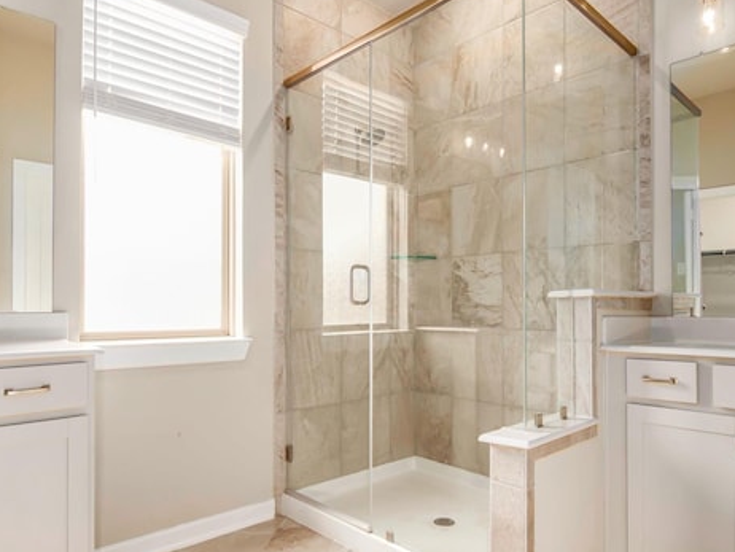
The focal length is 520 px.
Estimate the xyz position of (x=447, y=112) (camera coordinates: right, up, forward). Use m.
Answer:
(0.45, 0.89, 2.88)

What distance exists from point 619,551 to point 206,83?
2585 mm

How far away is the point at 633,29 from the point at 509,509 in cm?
205

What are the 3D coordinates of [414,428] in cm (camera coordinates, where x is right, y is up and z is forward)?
(27, -85, 283)

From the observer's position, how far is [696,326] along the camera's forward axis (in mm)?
1963

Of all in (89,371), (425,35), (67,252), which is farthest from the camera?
(425,35)

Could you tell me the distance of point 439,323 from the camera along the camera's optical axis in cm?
289

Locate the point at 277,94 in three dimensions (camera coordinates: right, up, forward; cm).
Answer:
(-44, 90, 276)

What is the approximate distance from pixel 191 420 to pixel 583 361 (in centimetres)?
169

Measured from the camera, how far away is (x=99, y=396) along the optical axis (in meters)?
2.15

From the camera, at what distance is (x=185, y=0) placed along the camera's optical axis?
243 centimetres

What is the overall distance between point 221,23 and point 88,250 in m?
1.18

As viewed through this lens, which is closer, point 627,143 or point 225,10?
point 627,143

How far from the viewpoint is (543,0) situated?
190 centimetres

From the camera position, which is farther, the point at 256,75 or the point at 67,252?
the point at 256,75

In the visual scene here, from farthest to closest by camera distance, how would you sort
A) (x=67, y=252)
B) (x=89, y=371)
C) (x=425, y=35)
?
(x=425, y=35), (x=67, y=252), (x=89, y=371)

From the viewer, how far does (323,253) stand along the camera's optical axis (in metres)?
2.74

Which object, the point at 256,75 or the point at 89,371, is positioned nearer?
the point at 89,371

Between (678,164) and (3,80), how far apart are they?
256 cm

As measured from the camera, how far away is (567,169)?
78.6 inches

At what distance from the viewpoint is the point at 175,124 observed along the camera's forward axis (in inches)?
95.1

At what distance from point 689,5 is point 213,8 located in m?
2.03

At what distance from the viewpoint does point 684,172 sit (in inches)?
80.2
